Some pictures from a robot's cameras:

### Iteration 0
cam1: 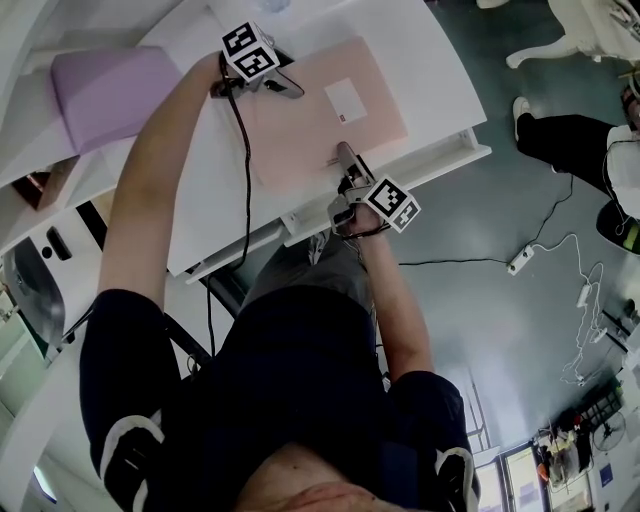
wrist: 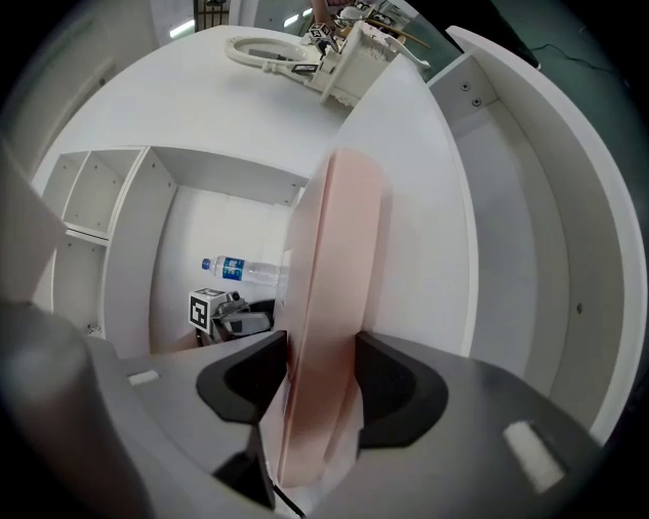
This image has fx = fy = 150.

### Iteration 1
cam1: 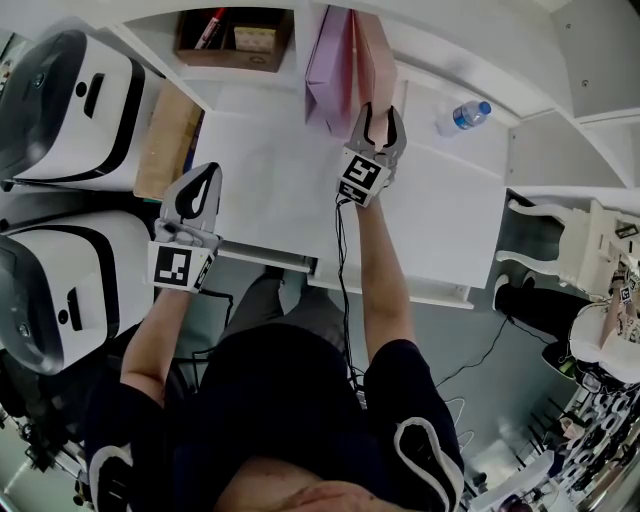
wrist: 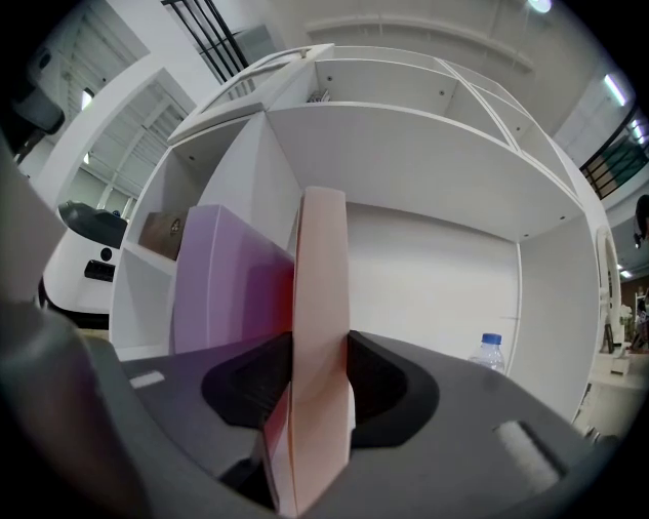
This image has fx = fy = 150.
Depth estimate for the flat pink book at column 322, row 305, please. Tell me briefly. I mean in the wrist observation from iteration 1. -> Approximately 0.10 metres.
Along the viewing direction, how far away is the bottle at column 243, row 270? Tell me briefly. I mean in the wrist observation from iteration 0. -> Roughly 0.40 metres.
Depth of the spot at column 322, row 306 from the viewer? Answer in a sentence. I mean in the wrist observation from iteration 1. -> That's 0.10 metres.
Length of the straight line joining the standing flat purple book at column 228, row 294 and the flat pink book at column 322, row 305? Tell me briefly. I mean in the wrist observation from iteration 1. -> Approximately 0.09 metres.
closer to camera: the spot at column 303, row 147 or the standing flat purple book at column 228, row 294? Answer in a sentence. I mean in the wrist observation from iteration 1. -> Pretty sure it's the standing flat purple book at column 228, row 294.
